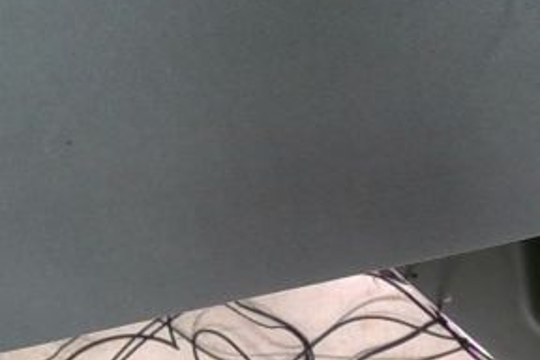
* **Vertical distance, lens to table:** 19.3 centimetres.
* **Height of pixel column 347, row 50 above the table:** 0.0 centimetres.
